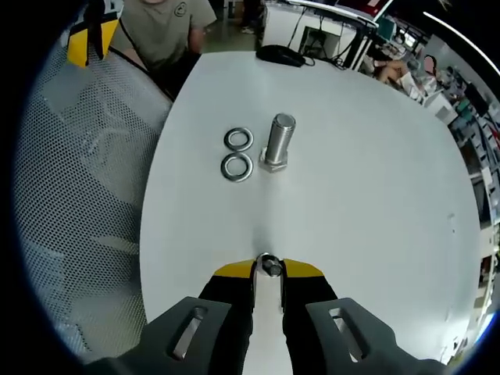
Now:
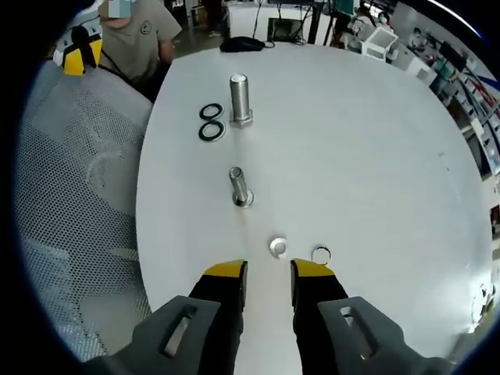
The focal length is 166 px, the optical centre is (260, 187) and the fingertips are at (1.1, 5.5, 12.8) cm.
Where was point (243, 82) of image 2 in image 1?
[289, 129]
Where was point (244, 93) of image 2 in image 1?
[286, 139]
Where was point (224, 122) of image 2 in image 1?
[252, 158]
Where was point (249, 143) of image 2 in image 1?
[278, 192]
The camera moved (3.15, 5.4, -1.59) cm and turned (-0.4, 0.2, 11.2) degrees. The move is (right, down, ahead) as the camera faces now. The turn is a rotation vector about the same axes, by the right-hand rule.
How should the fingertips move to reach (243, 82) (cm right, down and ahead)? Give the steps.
Match in image 1: (289, 129)
Lens distortion: too large to triangulate
Estimated depth: about 14.2 cm
Right of the camera: about -1.8 cm
Down from the camera: about -10.6 cm
Offset = (right, down, depth) - fingertips = (-1.8, -10.6, 14.2) - (1.1, 5.5, 12.8) = (-2.9, -16.1, 1.4) cm
Between the fingers? no
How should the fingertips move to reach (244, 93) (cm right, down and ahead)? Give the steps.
Match in image 1: (286, 139)
Lens distortion: too large to triangulate
Estimated depth: about 15.6 cm
Right of the camera: about -1.8 cm
Down from the camera: about -10.1 cm
Offset = (right, down, depth) - fingertips = (-1.8, -10.1, 15.6) - (1.1, 5.5, 12.8) = (-2.9, -15.6, 2.8) cm
Between the fingers? no
